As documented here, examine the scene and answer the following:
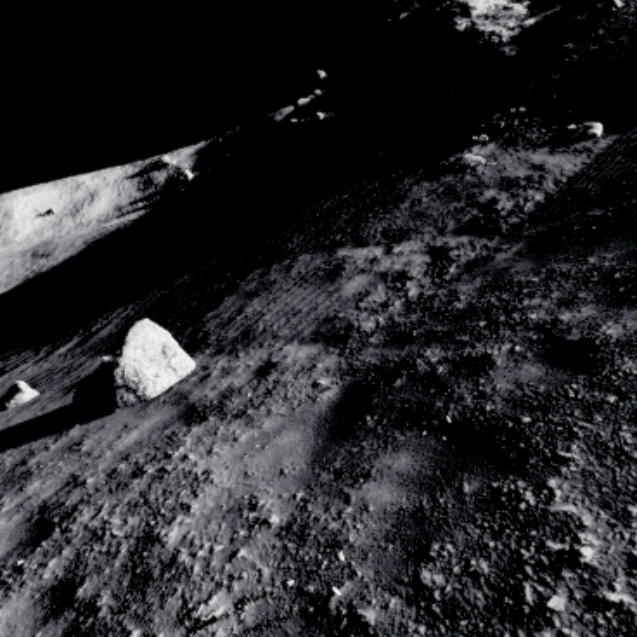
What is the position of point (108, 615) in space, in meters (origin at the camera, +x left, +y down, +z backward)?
(1.35, 1.91, -3.41)

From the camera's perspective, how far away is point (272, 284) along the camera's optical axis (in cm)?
1221

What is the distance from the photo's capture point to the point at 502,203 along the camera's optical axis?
10.8 meters

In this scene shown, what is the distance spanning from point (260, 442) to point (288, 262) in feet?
28.8

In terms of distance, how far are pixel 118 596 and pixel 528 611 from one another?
266 cm

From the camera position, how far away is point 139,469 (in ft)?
18.1

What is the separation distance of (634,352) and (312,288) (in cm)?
704

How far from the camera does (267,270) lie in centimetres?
1372

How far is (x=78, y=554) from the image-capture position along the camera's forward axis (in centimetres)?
427

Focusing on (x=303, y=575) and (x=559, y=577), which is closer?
(x=559, y=577)

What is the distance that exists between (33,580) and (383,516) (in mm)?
2836

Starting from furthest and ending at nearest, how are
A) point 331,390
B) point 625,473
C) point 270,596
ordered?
point 331,390 > point 270,596 > point 625,473

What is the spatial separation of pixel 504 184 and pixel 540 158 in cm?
163

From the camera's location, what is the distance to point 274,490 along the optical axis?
4.20m

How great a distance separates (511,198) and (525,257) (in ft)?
12.9

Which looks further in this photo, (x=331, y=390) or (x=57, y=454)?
(x=57, y=454)

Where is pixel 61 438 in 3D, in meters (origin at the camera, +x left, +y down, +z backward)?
(3.68, 1.74, -7.77)

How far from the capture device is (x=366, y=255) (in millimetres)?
11042

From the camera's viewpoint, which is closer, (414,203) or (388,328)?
(388,328)

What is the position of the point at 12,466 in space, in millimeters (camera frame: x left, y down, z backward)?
(4134, 2018, -7309)

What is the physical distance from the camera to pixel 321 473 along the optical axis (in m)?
4.21

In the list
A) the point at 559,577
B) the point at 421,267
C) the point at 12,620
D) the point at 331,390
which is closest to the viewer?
the point at 559,577

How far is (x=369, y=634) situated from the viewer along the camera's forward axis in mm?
2520
